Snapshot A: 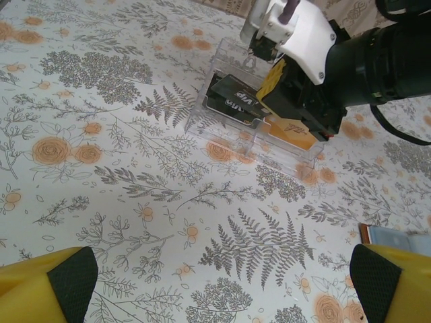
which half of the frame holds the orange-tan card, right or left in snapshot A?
right
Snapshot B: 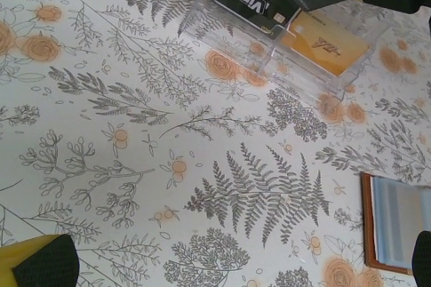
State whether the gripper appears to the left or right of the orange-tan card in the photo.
left
